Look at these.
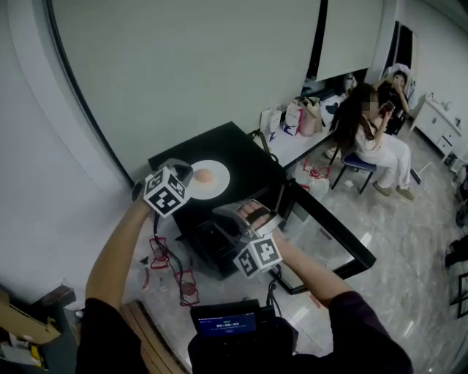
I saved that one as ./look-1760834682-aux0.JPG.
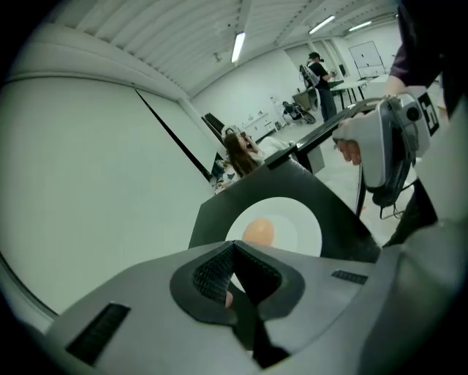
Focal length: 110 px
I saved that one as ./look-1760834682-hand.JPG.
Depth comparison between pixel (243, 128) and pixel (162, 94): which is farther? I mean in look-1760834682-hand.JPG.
Pixel (243, 128).
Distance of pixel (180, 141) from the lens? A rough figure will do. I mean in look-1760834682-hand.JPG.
1.5 m.
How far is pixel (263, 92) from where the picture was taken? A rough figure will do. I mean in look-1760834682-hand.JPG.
3.3 m.
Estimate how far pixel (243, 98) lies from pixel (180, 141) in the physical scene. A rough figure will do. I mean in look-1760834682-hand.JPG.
3.3 m.
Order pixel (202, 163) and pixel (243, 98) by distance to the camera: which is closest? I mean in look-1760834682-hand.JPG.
Pixel (202, 163).
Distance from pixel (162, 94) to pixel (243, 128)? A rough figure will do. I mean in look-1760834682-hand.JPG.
2.9 m.
